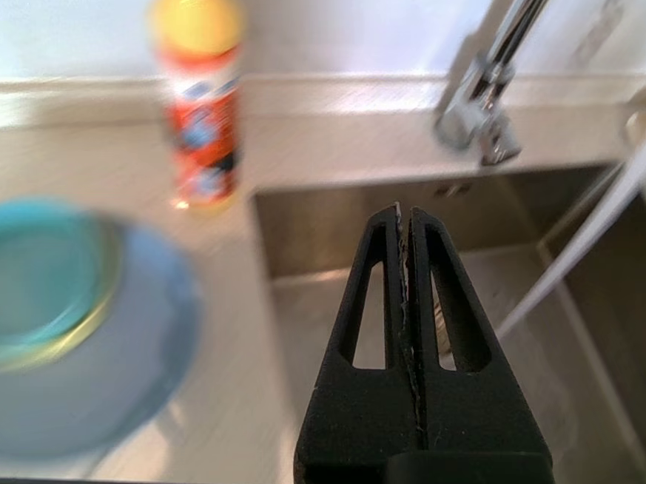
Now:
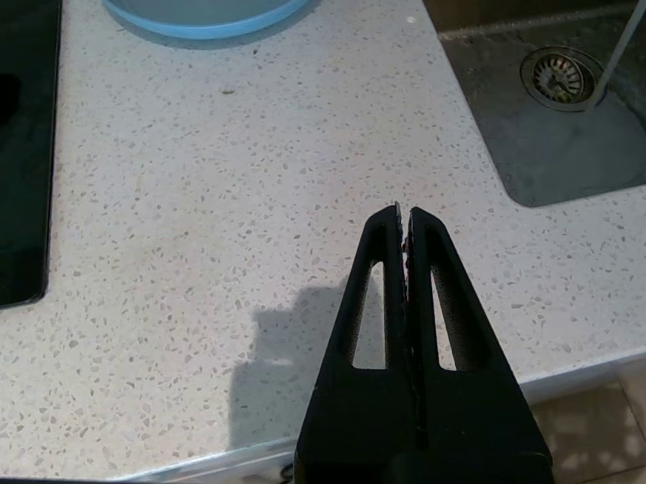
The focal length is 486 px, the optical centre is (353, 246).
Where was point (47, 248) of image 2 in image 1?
out of view
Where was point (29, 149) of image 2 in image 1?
out of view
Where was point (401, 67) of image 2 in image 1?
[260, 479]
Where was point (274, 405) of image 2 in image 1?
out of view
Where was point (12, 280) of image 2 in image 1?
out of view
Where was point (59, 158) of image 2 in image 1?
out of view
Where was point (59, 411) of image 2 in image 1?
out of view
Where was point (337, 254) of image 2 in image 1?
out of view
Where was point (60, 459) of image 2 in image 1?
out of view
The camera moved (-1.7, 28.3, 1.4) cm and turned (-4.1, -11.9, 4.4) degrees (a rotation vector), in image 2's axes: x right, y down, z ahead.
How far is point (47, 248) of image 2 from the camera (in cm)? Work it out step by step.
In image 1: out of view, so can't triangulate
Depth by eye ≈ 29.1 cm
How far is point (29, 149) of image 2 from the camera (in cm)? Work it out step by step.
In image 1: out of view, so can't triangulate
Depth by eye ≈ 31.9 cm
